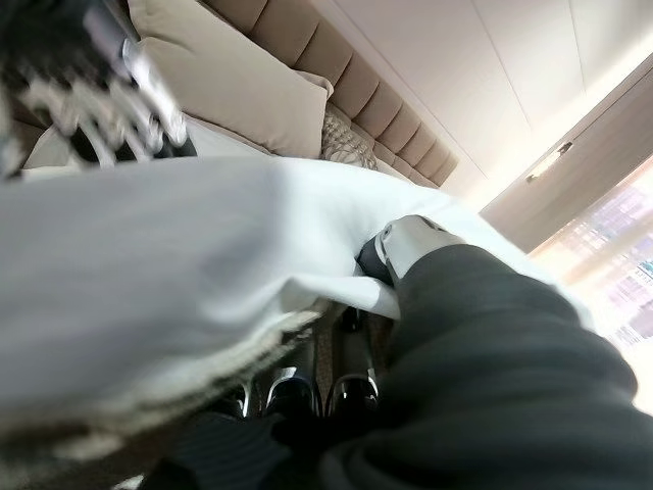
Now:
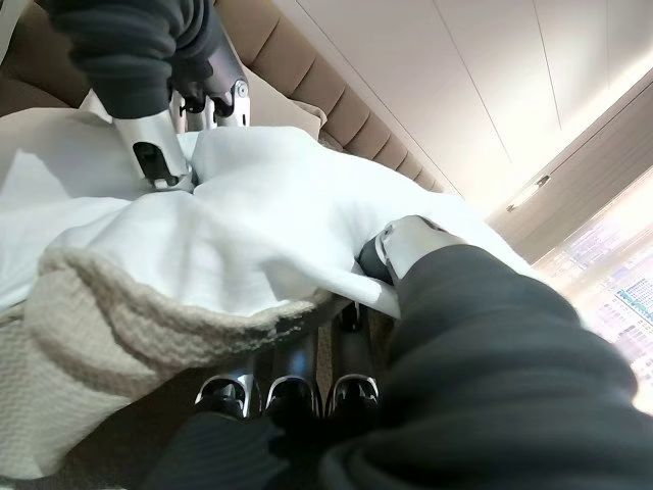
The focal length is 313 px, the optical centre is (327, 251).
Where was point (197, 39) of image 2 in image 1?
moved
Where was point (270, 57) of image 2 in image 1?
[270, 23]
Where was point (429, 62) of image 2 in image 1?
[443, 21]
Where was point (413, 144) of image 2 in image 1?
[427, 113]
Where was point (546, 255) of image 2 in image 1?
[565, 227]
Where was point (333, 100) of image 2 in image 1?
[339, 68]
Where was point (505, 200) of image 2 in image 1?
[525, 170]
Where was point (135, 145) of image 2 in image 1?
moved
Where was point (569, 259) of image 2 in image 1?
[590, 230]
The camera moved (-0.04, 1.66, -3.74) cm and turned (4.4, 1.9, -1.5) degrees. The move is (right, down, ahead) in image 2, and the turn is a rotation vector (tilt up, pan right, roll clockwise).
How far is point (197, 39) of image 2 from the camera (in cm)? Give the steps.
In image 1: it moved, so can't triangulate
Estimated depth ≈ 12.0 cm
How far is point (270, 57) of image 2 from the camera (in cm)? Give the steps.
In image 1: (270, 23)
Lens distortion: small
Without the rotation = (270, 23) rotated by (-4.4, -1.9, 1.5) degrees = (268, 55)
Disparity in x = 268 - 270 = -2 px, too small to triangulate
Estimated depth ≈ 111.3 cm
